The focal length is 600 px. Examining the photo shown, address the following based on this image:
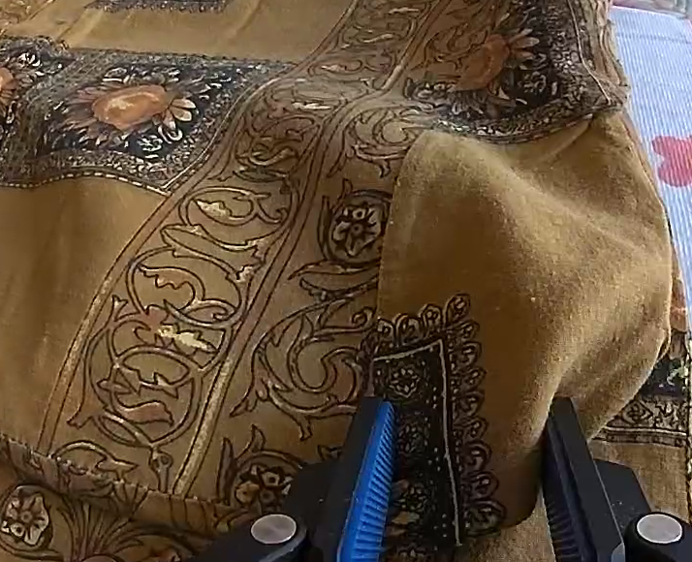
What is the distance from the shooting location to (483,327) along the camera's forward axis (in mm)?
124

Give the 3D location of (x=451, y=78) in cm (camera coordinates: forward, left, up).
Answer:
(20.5, -3.6, 7.3)

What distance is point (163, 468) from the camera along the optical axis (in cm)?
13.5

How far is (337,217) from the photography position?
0.168m

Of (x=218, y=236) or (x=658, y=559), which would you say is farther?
(x=218, y=236)

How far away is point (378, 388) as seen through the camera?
130mm

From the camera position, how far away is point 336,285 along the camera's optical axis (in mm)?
156

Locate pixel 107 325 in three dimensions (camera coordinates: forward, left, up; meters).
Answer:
(0.160, 0.068, -0.012)

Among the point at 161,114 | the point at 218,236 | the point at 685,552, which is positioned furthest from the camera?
the point at 161,114

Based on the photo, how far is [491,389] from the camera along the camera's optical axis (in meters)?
0.114

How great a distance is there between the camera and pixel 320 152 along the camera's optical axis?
0.184 metres

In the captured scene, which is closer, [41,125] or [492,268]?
[492,268]

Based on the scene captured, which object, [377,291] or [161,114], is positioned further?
[161,114]

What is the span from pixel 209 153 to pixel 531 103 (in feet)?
0.353

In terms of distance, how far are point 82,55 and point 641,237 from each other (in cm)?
26.3

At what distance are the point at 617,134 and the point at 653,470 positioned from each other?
0.098m

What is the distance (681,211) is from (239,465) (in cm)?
14.5

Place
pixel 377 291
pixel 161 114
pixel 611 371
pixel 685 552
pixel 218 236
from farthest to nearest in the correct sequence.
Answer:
pixel 161 114 → pixel 218 236 → pixel 377 291 → pixel 611 371 → pixel 685 552

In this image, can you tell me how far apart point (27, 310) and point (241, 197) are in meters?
0.078

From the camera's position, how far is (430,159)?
0.165 m

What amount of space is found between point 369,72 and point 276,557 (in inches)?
7.44

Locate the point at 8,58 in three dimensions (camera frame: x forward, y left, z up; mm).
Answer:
(271, 188, 114)

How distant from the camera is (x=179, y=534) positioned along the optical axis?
0.130 m
